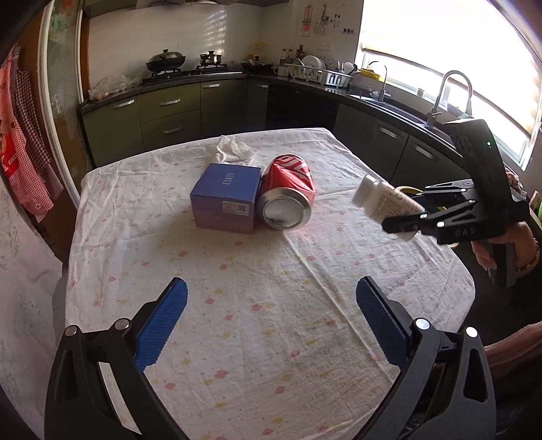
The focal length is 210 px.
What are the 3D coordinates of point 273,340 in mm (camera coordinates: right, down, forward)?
(4, 109, 173)

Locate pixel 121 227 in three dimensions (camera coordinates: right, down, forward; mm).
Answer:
(-213, 6, 248)

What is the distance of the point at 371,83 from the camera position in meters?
1.093

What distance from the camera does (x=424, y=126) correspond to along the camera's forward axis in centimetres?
77.0

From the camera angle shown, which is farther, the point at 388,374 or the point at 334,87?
the point at 334,87

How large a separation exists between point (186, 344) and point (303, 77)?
63.97 inches

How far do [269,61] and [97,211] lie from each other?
2.002 metres

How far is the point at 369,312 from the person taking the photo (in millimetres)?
89

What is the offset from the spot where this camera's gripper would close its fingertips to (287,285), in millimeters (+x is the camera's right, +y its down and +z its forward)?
(20, 32, 86)

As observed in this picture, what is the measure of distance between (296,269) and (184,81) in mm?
1466

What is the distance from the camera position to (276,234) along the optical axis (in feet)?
0.882

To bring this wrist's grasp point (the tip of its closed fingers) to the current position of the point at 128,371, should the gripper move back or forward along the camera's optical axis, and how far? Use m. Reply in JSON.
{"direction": "back", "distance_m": 0.089}

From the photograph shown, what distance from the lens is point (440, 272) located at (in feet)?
0.776

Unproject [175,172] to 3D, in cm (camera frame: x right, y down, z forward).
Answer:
(-17.3, -9.5, 35.3)

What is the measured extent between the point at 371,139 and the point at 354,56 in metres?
0.897

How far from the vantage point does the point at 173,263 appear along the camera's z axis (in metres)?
0.221

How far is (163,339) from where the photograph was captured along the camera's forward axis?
75 millimetres

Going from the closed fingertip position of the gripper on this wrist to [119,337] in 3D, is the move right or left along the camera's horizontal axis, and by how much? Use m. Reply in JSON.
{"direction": "left", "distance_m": 0.056}

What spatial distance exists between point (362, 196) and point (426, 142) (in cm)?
73.3

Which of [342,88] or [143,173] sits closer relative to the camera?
[143,173]

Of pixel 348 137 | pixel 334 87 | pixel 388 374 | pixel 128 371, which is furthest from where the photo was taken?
pixel 334 87

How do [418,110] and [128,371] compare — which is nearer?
[128,371]

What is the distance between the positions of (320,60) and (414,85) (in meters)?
0.720

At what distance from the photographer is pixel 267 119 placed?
54.42 inches

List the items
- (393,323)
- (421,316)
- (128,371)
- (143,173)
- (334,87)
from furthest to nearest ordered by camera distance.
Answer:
1. (334,87)
2. (143,173)
3. (421,316)
4. (393,323)
5. (128,371)

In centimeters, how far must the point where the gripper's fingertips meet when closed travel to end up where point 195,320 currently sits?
10.4

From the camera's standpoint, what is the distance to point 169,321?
8.4 cm
